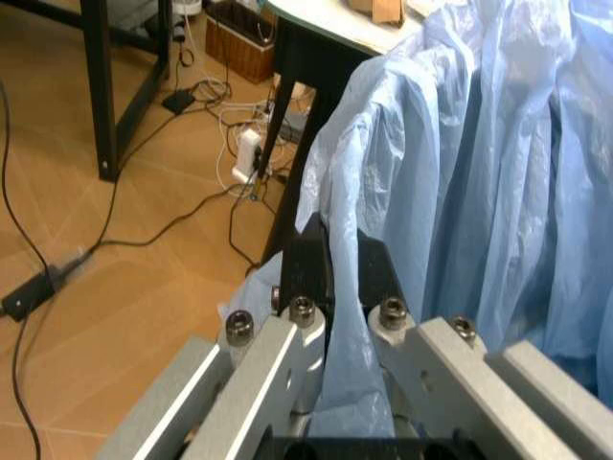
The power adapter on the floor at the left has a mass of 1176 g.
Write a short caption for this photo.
Gripper pinching thin blue plastic

depth from camera for the spot at pixel (25, 92)
Measure in mm. Just the number.
1248

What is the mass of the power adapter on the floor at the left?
1176 g

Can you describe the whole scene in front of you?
My gripper's dark fingertips are closed around a fold of thin, light-blue plastic that fills much of the right side. Behind it is a round-edged table with dark legs, and black and white cables run across a tan floor. A brown woven basket and a black metal frame are near the top left.

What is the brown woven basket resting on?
The floor

